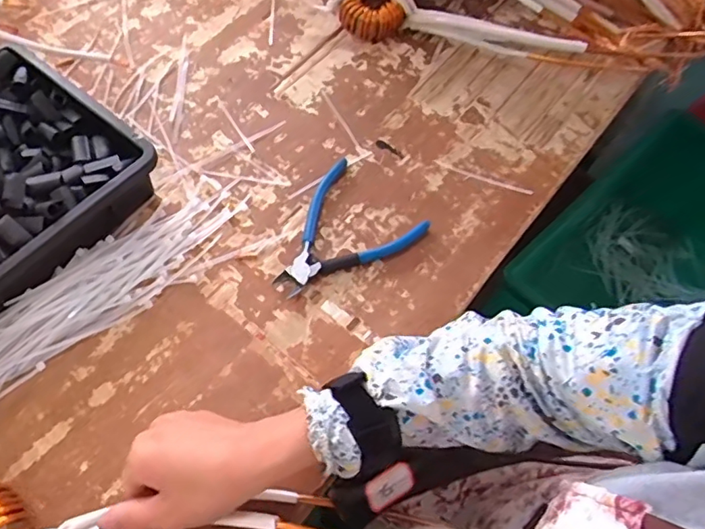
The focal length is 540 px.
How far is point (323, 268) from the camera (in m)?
0.49
